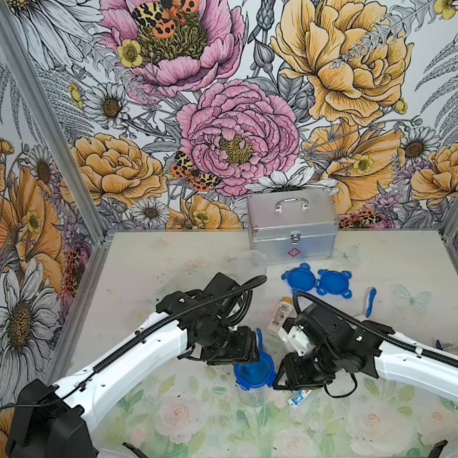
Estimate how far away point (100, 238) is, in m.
1.264
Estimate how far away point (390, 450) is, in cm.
80.9
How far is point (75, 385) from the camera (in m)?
0.444
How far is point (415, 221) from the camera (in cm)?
126.3
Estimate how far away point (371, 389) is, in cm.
89.4
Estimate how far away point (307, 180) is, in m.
1.125
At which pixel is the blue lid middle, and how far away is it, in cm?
(331, 281), 110.1 cm
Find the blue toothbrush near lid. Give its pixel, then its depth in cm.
(372, 293), 107.4 cm
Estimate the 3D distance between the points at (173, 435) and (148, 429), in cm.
6.0
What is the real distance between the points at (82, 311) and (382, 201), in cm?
98.3
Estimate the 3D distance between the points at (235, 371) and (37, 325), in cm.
54.6
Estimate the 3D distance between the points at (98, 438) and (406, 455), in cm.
68.8
